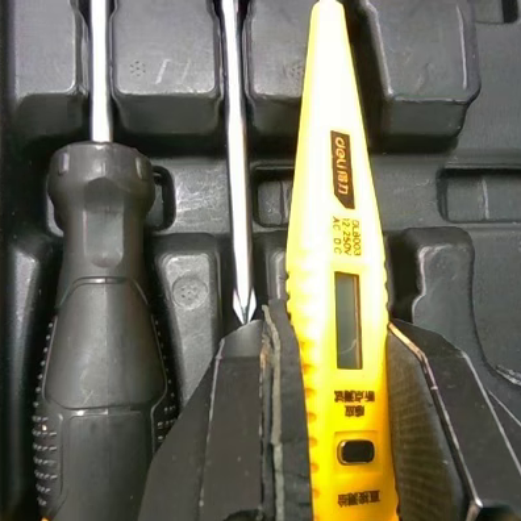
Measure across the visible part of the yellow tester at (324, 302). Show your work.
Actual size ≈ 1.8 cm
Opposite edges: (286, 304), (387, 299)
Apparent size = sqrt((387 - 286)^2 + (304 - 299)^2) = 101 px
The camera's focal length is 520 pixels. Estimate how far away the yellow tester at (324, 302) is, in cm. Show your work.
Depth = focal length * actual size / apparent size = 520 * 1.8 / 101 = 9.3 cm
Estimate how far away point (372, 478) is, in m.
0.088
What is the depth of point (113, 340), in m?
0.096
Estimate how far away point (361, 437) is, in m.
0.087
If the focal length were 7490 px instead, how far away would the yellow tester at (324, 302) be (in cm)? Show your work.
Depth = focal length * actual size / apparent size = 7490 * 1.8 / 101 = 133.5 cm
